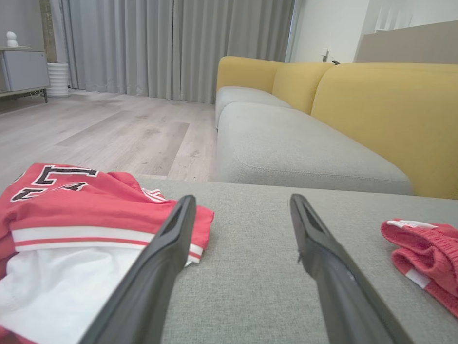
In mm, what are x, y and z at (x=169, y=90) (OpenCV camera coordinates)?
(-865, -1188, 3557)

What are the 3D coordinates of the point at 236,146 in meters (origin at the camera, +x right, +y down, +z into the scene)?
(0.026, -0.082, 0.761)

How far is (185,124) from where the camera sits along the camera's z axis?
2320 millimetres

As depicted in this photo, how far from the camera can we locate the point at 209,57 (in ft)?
11.233

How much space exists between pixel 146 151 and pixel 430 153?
4.717 feet

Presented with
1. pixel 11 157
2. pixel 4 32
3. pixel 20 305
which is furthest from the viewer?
pixel 4 32

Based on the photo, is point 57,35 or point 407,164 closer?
point 407,164

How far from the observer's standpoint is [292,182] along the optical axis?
0.642 m

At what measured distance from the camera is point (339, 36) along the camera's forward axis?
6.443 feet

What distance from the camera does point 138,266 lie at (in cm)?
6.6

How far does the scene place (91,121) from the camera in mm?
2038

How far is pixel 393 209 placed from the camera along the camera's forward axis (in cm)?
38.2

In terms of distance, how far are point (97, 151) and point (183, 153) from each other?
1.696 feet

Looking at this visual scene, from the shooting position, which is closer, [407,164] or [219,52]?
[407,164]

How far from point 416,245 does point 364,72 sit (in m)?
1.119

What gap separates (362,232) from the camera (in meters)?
0.304

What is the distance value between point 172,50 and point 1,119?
219.8cm

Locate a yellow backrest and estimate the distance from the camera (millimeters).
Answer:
(416, 120), 753 millimeters
